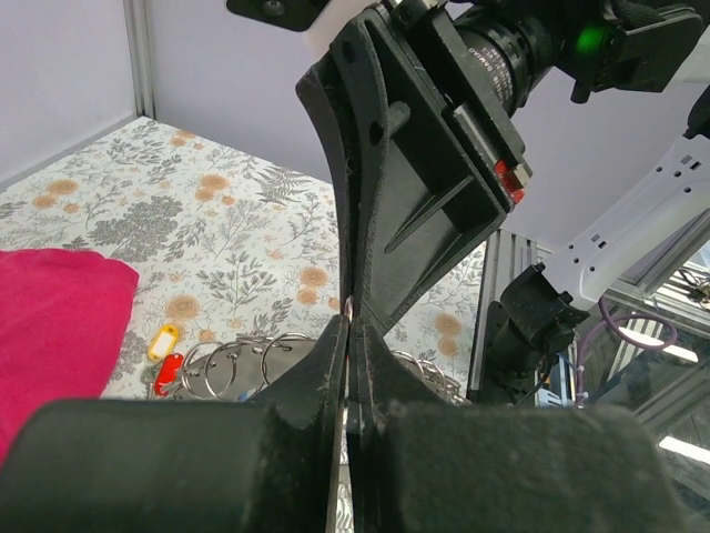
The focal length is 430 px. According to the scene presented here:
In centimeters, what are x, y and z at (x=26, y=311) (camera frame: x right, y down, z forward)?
(-35.4, 4.2, 45.5)

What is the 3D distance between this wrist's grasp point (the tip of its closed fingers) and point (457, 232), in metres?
0.070

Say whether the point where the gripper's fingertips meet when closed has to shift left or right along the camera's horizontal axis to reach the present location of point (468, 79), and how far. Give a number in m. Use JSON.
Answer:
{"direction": "right", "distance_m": 0.047}

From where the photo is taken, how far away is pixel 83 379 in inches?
16.92

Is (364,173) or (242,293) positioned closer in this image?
(364,173)

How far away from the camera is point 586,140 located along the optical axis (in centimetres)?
68.3

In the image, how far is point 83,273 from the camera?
498 millimetres

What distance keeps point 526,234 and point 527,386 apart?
1.184 feet

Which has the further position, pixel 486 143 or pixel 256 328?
pixel 256 328

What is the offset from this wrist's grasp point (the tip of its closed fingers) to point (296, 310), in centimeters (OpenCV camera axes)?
(-7.7, 3.2, 42.2)

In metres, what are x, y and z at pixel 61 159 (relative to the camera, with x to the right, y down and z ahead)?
(-0.478, -0.182, 0.688)

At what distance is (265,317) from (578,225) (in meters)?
0.581

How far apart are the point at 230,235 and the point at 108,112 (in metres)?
0.395

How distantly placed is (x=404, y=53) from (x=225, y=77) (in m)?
0.733

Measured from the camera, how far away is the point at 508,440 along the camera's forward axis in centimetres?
3.1

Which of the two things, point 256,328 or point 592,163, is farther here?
point 592,163

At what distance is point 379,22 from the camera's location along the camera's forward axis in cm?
16.0

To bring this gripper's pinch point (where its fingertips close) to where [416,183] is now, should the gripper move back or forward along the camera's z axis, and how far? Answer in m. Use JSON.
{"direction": "forward", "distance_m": 0.031}

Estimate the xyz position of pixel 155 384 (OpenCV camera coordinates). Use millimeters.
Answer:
(-212, 118, 449)

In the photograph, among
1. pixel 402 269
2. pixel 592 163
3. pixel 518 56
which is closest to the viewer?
pixel 402 269

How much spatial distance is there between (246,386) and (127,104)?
0.664 meters

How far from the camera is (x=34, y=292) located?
469 millimetres

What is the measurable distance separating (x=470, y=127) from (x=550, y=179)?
64.4 cm

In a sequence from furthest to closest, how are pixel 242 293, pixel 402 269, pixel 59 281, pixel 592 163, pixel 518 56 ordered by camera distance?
pixel 592 163, pixel 242 293, pixel 59 281, pixel 518 56, pixel 402 269

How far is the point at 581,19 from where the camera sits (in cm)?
22.3

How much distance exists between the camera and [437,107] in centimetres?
16.9

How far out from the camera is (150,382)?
0.456 meters
